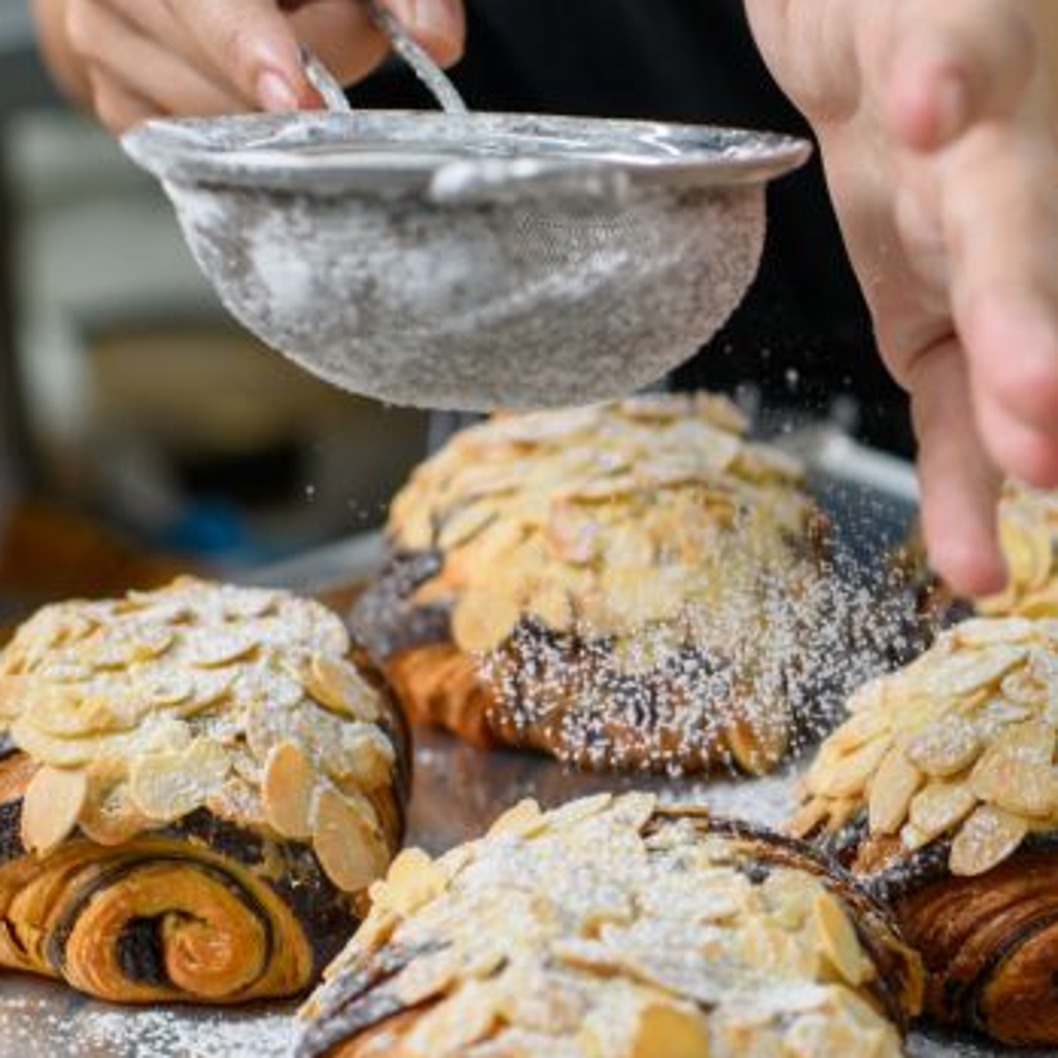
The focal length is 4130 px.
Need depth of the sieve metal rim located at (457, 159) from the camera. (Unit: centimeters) The depth of the sieve metal rim located at (457, 159) is 73.7 cm.
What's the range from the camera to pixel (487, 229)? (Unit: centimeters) From where the picture was taken, pixel (487, 229) is about 70.2 cm away.
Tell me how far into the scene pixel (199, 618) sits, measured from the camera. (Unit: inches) The z-distance from the camera to pixel (199, 618) is 34.8 in.
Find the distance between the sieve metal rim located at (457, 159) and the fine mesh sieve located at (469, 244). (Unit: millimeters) The Euclidean distance from the sieve metal rim located at (457, 159) to the fine mesh sieve located at (469, 244) measures 37 mm.
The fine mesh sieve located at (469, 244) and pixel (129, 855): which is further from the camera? Of the fine mesh sieve located at (469, 244) and pixel (129, 855), the one with the larger depth is pixel (129, 855).
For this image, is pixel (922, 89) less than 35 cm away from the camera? No.
